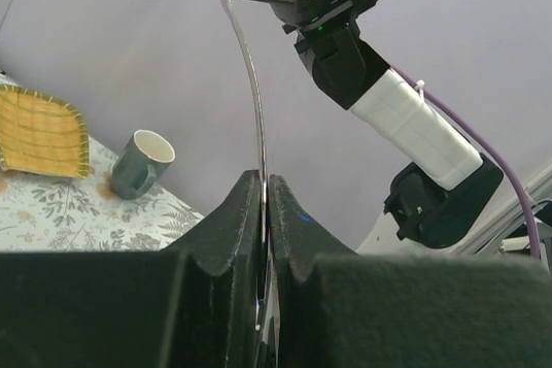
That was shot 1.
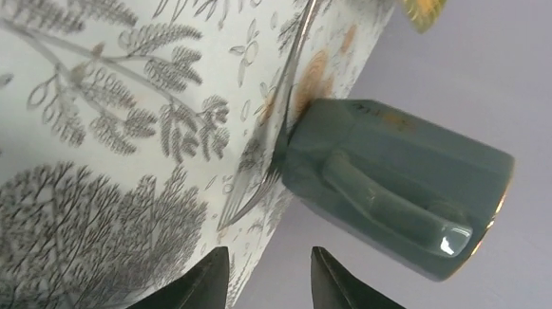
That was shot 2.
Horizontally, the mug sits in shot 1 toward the left.
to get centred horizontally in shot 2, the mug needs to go left.
